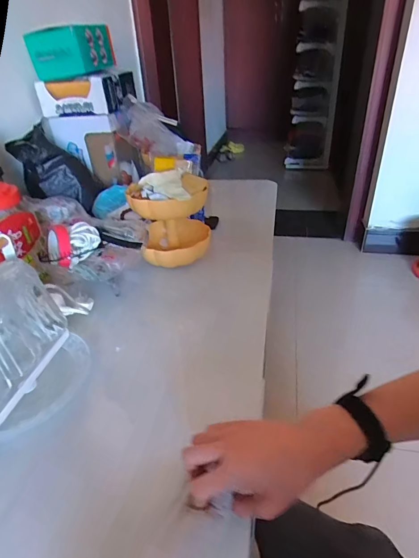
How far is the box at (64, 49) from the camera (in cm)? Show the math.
Opposite edges: (30, 58), (111, 40)
Real span ≈ 25.2 cm
Apparent span = √((111 - 30)² + (58 - 40)²) = 83 px
Focal length ≈ 360 px
Distance = focal length · real span / apparent span = 360 · 25.2 / 83 = 109.3 cm
